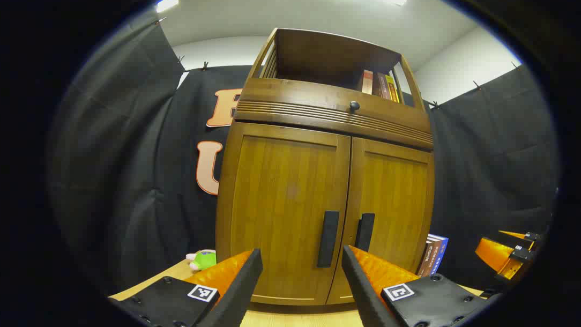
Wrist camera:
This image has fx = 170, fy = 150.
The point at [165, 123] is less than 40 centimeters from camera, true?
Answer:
no
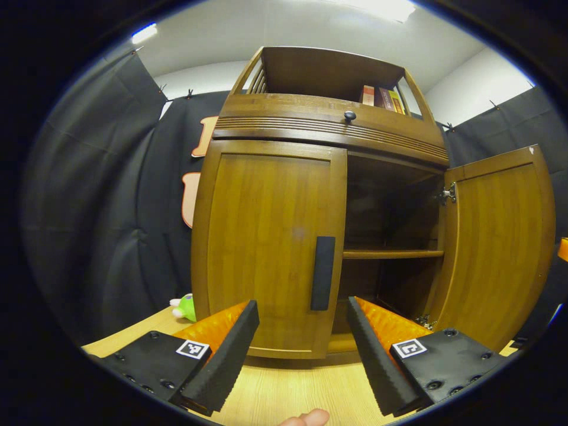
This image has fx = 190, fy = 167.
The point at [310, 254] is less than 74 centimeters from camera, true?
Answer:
yes
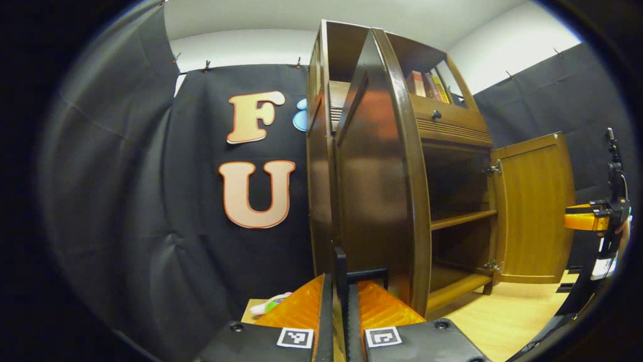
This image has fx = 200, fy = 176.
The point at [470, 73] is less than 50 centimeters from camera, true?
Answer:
no
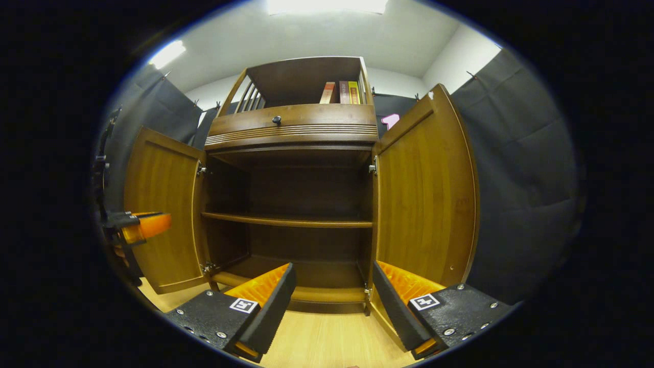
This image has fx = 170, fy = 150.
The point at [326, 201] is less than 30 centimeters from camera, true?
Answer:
no
